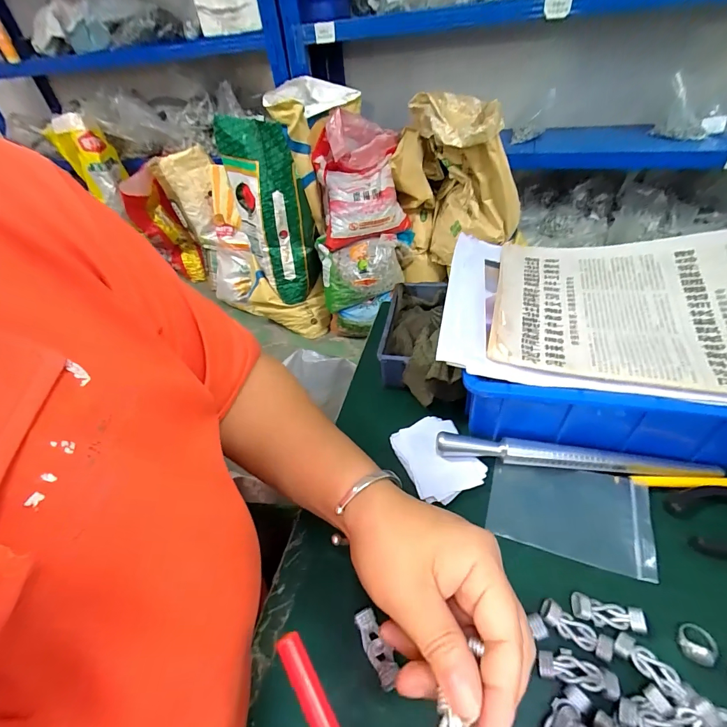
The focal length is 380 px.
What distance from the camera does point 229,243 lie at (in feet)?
5.88

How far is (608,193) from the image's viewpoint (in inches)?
57.57

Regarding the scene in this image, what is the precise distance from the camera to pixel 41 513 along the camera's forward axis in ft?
0.43

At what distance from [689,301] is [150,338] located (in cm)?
42.3

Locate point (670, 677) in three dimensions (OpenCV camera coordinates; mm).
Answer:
(190, 195, 233)

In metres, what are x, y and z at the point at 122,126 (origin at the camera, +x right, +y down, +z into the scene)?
(-1.410, -1.387, 2.205)

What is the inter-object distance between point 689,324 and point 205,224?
2088mm

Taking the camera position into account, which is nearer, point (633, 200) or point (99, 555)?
point (99, 555)

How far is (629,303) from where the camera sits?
0.35m

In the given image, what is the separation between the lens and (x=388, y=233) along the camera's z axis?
1407mm

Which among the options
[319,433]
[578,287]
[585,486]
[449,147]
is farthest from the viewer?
[449,147]

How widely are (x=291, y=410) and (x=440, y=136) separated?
1193mm

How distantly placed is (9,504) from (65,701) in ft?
0.25

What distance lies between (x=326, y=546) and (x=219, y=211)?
1818 mm

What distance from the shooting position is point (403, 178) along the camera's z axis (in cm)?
143.7

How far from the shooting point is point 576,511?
32.3 cm

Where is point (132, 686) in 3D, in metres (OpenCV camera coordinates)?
(-0.093, 0.131, 0.152)

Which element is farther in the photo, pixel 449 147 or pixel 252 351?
pixel 449 147

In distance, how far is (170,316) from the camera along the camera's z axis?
21.0 centimetres

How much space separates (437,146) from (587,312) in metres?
1.11

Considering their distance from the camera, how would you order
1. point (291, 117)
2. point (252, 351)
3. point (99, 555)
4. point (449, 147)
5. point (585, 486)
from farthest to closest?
point (291, 117) → point (449, 147) → point (585, 486) → point (252, 351) → point (99, 555)

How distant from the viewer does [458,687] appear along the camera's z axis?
163mm

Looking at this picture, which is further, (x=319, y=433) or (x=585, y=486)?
(x=585, y=486)
